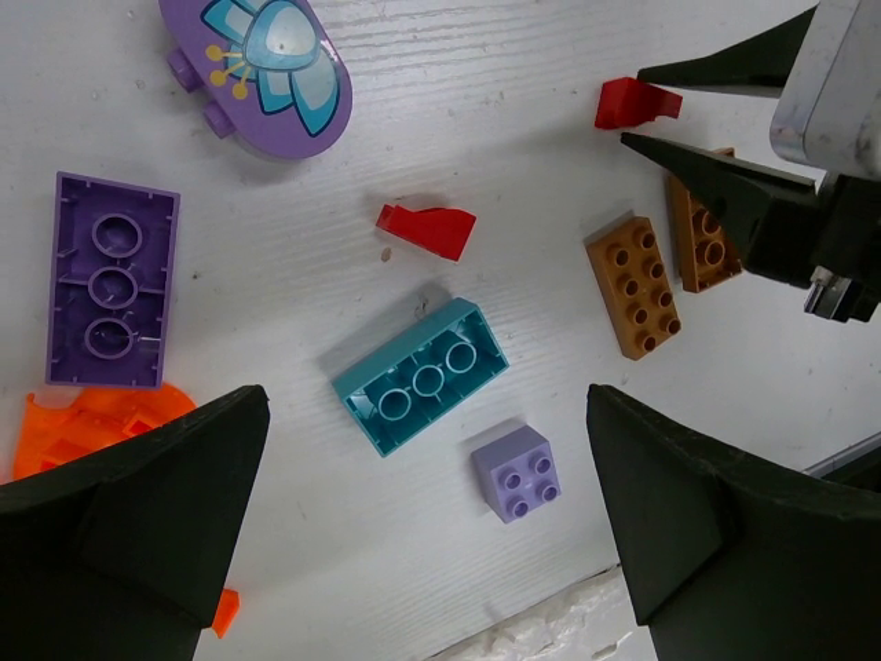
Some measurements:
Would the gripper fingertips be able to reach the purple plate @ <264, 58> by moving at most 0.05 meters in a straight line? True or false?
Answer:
False
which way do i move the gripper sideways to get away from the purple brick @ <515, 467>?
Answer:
Left
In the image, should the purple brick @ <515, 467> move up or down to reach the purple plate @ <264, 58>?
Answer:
Up
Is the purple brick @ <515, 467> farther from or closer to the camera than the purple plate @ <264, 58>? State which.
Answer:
Farther
